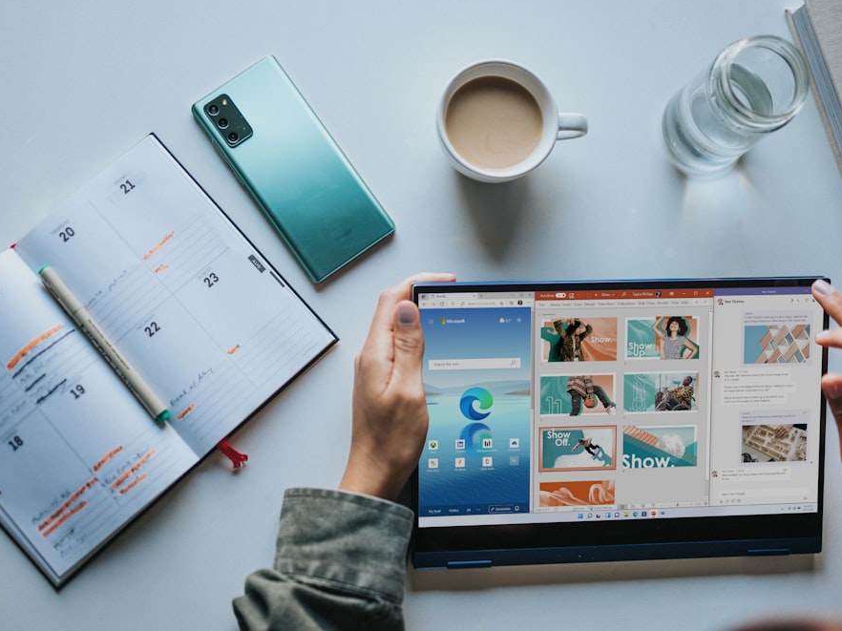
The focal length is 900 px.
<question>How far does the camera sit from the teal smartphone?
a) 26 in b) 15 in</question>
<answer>a)</answer>
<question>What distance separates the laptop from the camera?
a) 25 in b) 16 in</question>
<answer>a)</answer>
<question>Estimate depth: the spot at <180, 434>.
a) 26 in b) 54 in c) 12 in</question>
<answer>a)</answer>
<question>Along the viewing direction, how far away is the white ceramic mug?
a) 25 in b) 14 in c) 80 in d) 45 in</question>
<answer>a)</answer>
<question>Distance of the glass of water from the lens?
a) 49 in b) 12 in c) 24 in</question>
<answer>c)</answer>
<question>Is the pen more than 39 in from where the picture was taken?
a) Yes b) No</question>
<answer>b)</answer>
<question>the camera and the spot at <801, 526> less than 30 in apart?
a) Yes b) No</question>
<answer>a)</answer>
